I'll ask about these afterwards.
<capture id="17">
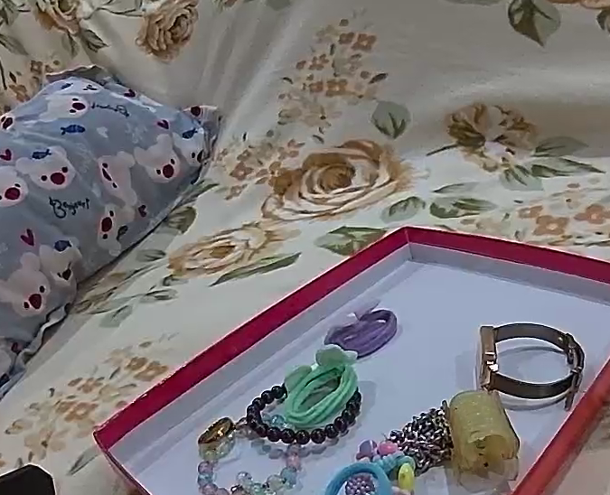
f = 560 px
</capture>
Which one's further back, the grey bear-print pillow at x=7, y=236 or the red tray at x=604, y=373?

The grey bear-print pillow

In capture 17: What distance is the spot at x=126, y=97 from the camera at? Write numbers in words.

Eighty-four centimetres

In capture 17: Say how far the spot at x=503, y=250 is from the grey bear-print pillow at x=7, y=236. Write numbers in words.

Fifty-three centimetres

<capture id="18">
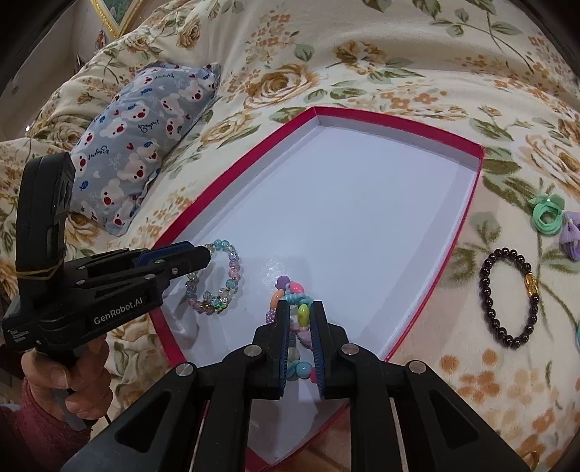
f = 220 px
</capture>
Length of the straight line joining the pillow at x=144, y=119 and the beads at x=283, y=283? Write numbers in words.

Fifty-five centimetres

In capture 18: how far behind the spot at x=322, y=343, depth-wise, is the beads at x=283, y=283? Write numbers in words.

Seven centimetres

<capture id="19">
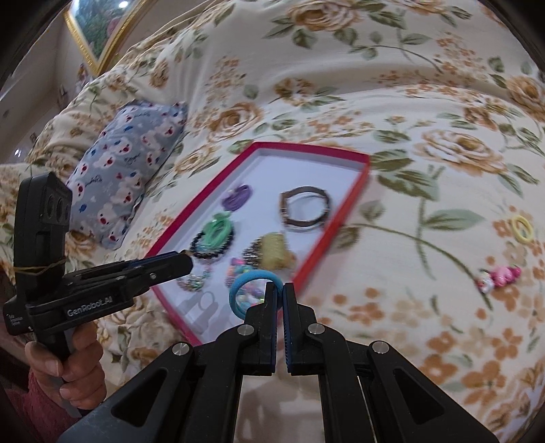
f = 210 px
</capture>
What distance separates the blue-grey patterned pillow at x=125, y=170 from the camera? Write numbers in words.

Forty-nine centimetres

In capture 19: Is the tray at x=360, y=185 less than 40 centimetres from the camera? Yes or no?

Yes

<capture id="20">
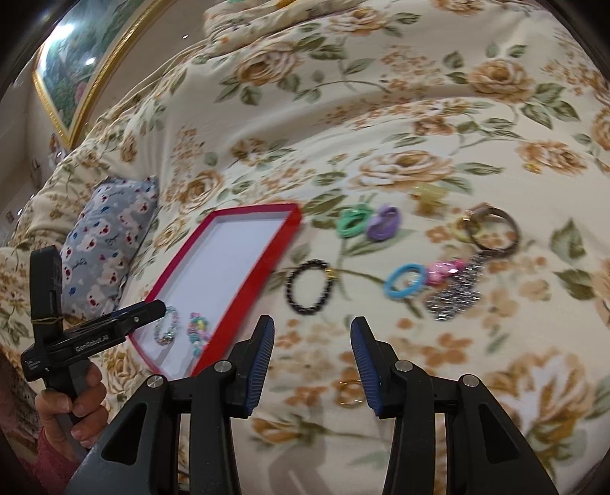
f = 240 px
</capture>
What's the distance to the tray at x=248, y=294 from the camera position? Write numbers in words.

Twenty-six centimetres

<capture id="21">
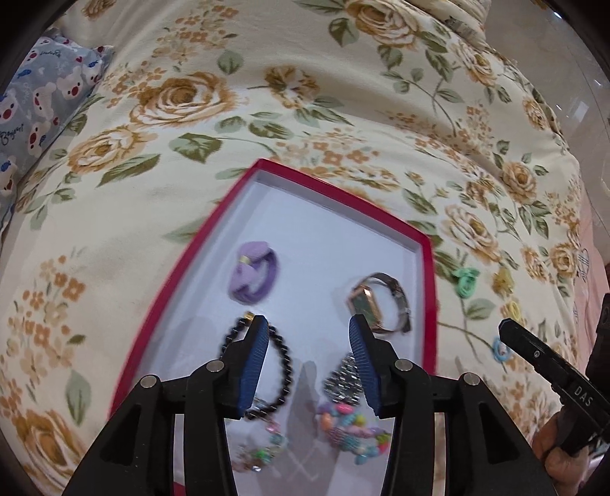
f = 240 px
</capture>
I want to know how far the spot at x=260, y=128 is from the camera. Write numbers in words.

Thirty-two centimetres

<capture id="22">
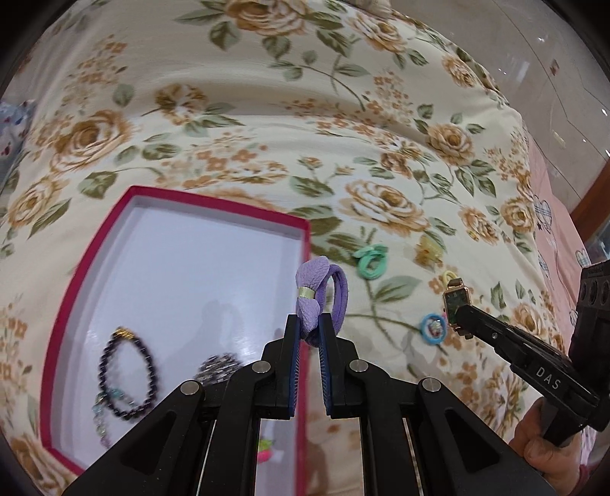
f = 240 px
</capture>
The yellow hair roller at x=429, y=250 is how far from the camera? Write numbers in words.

Twenty-nine centimetres

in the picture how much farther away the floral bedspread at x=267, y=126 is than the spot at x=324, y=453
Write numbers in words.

Twenty-three centimetres

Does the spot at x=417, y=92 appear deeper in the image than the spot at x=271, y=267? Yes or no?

Yes

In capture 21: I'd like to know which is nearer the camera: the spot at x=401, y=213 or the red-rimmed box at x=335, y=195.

The red-rimmed box at x=335, y=195

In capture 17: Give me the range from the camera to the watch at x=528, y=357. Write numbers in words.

Thirty centimetres

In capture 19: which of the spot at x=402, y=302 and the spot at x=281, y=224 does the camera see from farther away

The spot at x=281, y=224

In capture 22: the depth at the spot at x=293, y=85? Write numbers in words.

Thirty-six centimetres

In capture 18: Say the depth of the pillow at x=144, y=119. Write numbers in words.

Thirty-nine centimetres

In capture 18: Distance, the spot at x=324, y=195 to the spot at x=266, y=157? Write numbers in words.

Ten centimetres

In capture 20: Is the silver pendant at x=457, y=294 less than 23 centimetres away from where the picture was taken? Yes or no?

Yes

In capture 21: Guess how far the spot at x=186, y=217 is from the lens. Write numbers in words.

Twenty-one centimetres

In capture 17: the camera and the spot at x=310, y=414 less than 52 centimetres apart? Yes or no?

Yes

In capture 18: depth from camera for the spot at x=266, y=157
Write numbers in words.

Twenty-four centimetres

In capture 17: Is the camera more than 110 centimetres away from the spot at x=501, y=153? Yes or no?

No

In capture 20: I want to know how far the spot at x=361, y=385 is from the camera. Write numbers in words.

Sixteen centimetres

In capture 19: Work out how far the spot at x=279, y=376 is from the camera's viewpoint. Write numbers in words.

Fifteen centimetres

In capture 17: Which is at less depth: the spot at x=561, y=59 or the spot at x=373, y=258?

The spot at x=373, y=258

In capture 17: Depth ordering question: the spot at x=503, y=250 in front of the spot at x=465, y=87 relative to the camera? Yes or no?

Yes

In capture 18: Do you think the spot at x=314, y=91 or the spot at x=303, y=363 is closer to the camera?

The spot at x=303, y=363

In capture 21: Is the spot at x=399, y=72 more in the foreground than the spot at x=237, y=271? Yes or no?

No

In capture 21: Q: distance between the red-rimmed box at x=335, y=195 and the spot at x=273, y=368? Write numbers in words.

Eighteen centimetres

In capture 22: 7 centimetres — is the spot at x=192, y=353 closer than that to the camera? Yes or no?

No

